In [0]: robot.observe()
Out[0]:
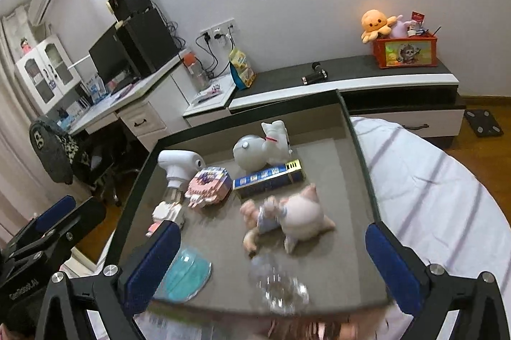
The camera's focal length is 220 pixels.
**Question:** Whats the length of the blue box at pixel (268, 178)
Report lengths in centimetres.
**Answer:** 7.9

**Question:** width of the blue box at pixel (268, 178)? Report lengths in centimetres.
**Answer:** 2.4

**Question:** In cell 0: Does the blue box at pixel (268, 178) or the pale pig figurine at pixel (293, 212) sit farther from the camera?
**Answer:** blue box

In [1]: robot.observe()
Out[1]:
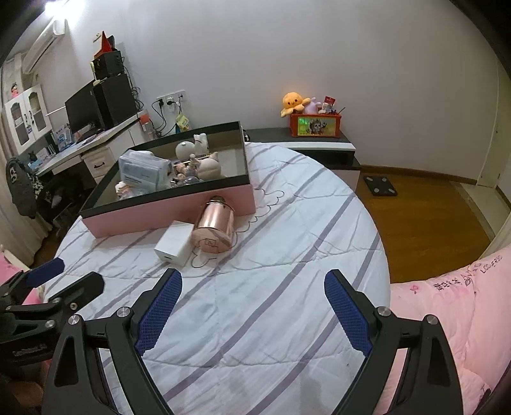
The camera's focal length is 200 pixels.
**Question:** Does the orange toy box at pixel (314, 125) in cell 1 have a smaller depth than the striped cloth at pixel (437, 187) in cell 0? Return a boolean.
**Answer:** False

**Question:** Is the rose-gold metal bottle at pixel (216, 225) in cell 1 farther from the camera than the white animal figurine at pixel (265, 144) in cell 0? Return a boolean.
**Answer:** False

